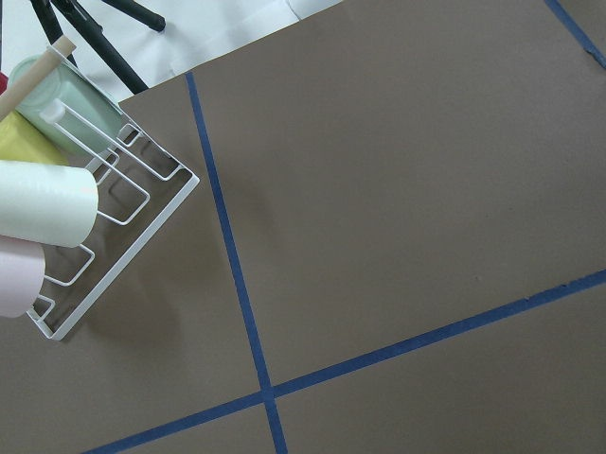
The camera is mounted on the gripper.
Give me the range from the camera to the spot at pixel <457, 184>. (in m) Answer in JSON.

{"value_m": 0.41}

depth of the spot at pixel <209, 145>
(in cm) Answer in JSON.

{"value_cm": 50}

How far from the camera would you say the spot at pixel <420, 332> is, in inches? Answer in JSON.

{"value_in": 15}

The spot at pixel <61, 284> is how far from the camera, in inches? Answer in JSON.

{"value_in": 18}

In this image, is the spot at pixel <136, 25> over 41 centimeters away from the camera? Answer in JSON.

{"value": true}

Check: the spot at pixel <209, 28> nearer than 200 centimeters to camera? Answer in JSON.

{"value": true}

